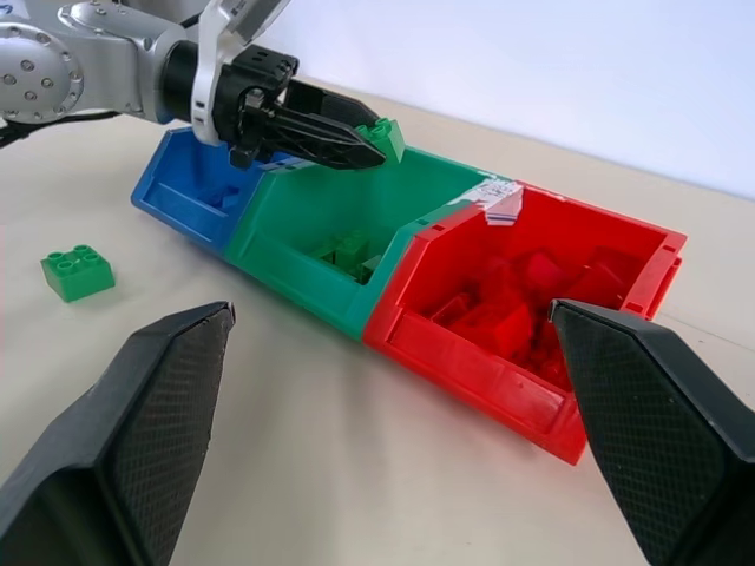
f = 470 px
- Which side of the blue block at 201,185, left or right as the camera sees it, would you poke so that it slides closer to the green block at 77,274?
= right
- Suppose a light puff of air blows the blue block at 201,185 slightly toward the camera's right. Do the blue block at 201,185 and the green block at 77,274 end up further apart or closer together?
= further apart
